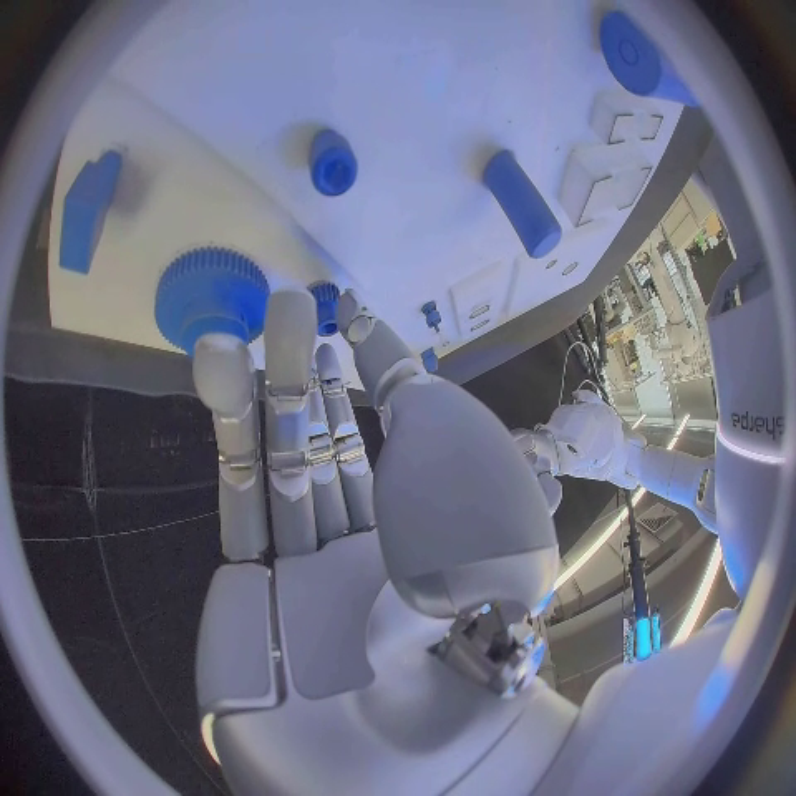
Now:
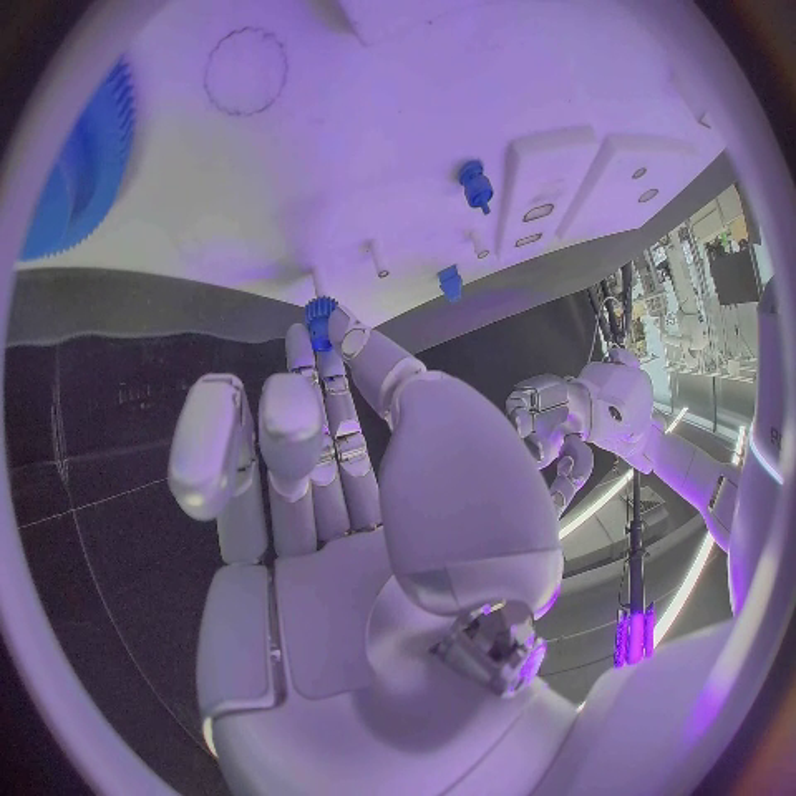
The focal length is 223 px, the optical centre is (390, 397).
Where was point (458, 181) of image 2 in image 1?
[422, 312]
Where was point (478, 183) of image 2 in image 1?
[432, 315]
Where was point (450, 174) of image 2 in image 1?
[416, 308]
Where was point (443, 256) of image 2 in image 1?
[421, 344]
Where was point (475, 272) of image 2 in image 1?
[447, 349]
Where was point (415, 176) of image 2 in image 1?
[396, 317]
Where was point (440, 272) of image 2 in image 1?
[421, 354]
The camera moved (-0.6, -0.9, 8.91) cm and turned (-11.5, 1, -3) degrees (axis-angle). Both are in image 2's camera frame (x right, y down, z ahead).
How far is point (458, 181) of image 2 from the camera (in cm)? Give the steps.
In image 1: (422, 312)
Lens distortion: too large to triangulate
Depth by eye ≈ 9.3 cm
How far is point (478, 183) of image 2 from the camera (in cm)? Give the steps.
In image 1: (432, 315)
Lens distortion: too large to triangulate
Depth by eye ≈ 8.3 cm
